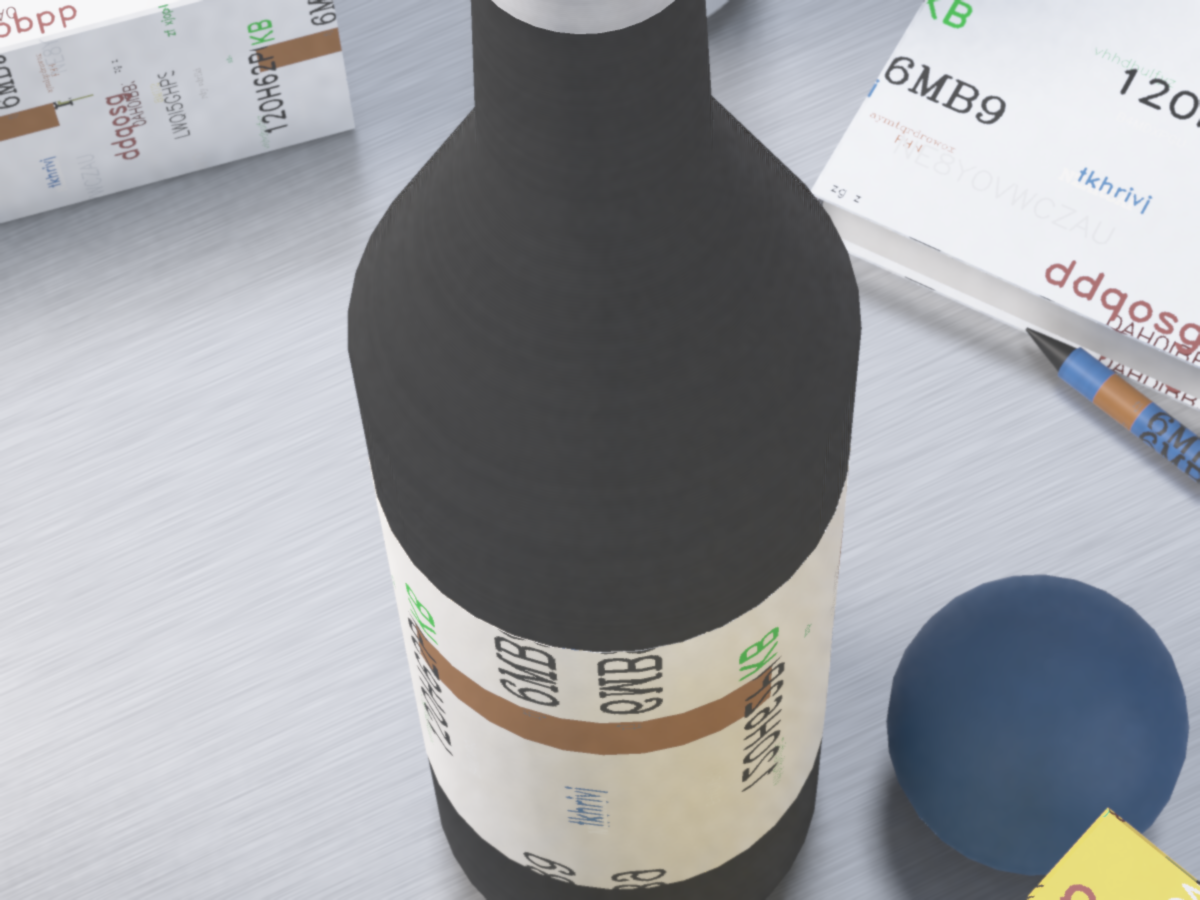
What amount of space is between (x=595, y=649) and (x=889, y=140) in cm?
22.6

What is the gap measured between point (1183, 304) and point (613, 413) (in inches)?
10.00

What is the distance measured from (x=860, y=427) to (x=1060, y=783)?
11.3 cm

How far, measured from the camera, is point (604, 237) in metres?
0.434

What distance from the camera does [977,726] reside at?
0.601m

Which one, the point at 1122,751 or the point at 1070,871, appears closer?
the point at 1070,871

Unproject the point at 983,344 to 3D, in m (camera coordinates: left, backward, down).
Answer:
(-0.081, -0.695, -0.022)

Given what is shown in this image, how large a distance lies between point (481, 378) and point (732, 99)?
0.914ft

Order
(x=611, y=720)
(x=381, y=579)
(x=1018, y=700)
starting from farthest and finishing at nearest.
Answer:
(x=381, y=579) > (x=1018, y=700) > (x=611, y=720)

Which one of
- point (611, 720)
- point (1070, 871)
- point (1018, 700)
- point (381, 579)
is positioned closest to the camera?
point (1070, 871)

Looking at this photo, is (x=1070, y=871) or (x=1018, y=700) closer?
(x=1070, y=871)

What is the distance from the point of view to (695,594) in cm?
48.9

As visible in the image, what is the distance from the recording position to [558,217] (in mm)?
431

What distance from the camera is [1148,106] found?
2.293 ft

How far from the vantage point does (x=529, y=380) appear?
452 mm

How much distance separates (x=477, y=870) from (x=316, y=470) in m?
0.100

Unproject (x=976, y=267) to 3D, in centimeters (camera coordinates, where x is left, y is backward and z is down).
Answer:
(-7.8, -68.3, -3.8)

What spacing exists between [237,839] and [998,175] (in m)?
0.209

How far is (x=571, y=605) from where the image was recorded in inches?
19.22

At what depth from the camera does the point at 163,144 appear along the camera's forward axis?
70.5 centimetres

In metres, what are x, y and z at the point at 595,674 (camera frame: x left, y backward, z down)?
(0.001, -0.511, 0.035)

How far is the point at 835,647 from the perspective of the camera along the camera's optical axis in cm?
66.5

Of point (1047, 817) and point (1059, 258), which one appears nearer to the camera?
point (1047, 817)
